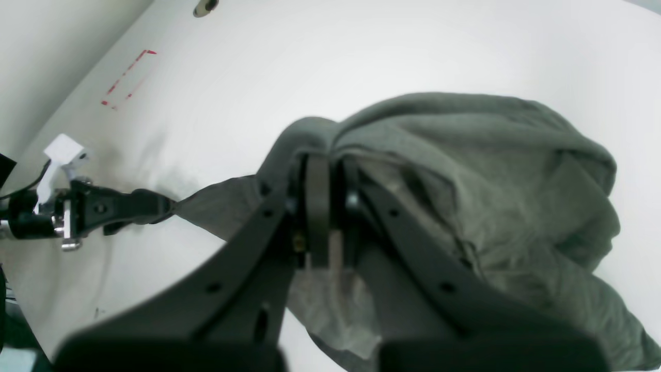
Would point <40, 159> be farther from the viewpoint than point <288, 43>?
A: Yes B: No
A

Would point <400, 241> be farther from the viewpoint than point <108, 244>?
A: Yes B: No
B

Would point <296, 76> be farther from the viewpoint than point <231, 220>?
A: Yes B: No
A

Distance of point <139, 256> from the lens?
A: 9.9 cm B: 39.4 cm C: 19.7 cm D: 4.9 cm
B

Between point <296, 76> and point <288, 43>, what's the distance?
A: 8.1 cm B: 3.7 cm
A

